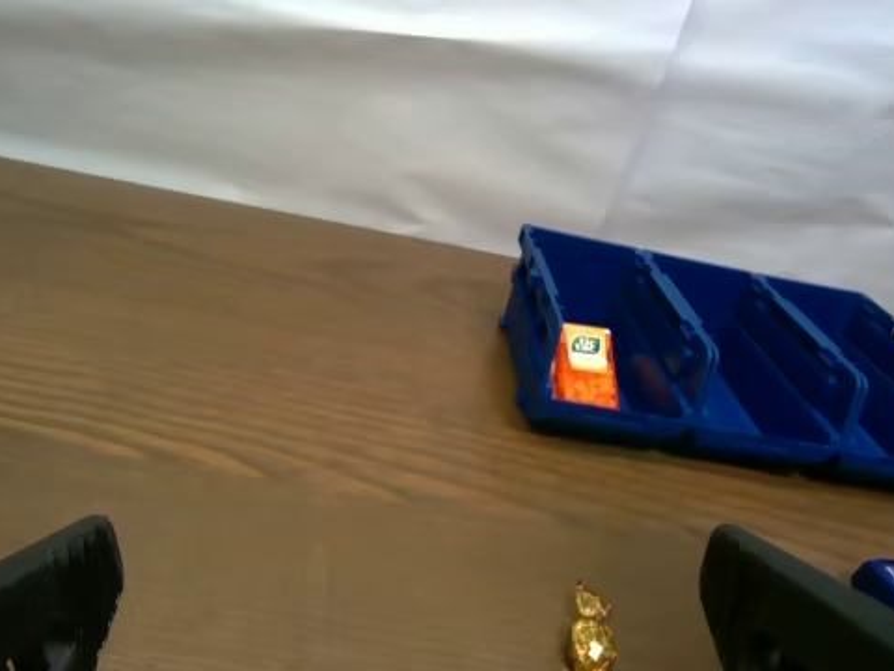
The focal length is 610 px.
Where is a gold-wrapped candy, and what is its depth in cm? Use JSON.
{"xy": [591, 640], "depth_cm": 26.1}
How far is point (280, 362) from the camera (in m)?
0.405
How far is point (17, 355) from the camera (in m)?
0.361
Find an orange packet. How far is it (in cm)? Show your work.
Location: (583, 379)
Endpoints: (554, 367), (613, 367)
Size in the image = 613 - 554 = 59 px
True size ≈ 3.9 cm
Depth = focal length · true size / size in the image = 610 · 3.9 / 59 = 40.3 cm
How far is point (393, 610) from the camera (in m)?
0.269
